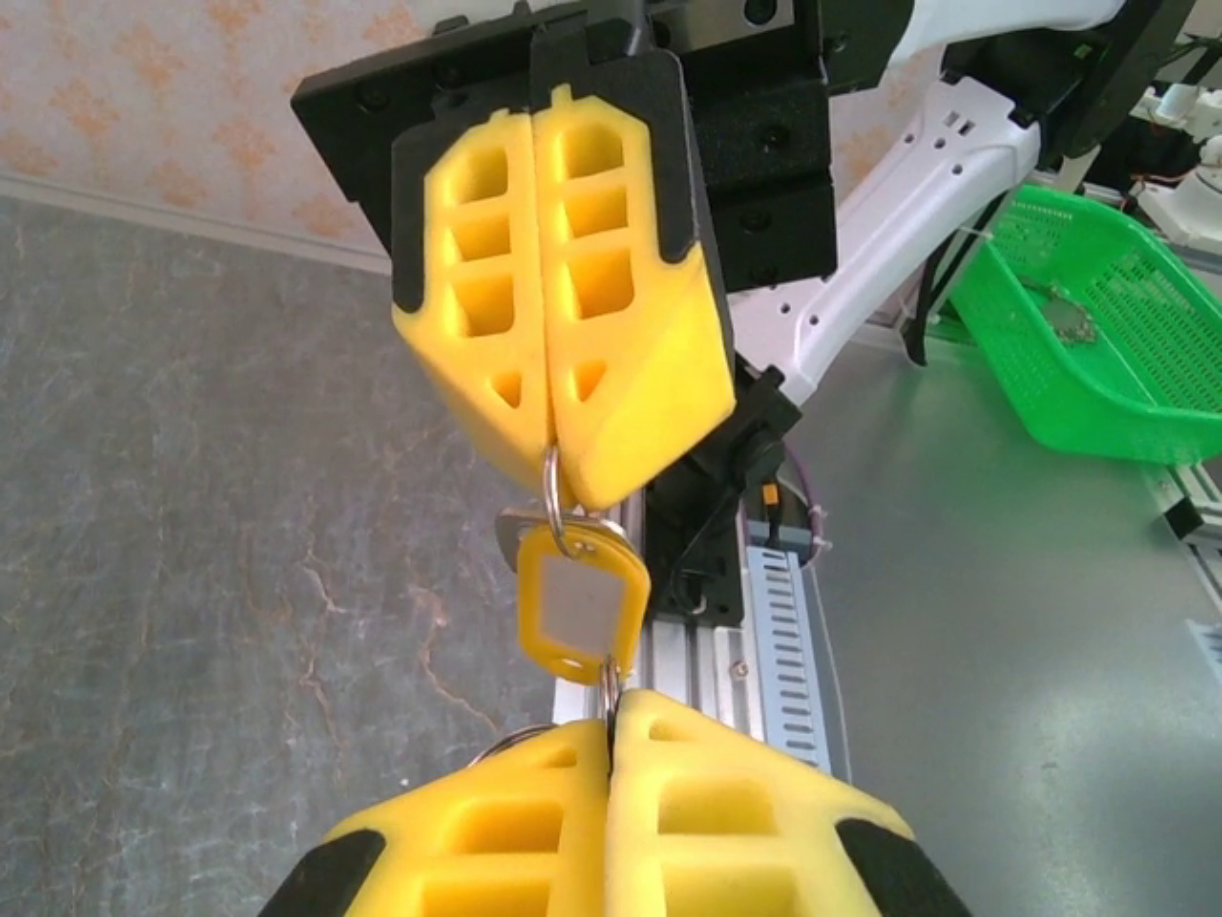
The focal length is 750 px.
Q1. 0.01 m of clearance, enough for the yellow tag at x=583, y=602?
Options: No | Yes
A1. No

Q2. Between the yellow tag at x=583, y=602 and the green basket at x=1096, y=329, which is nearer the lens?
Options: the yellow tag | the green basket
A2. the yellow tag

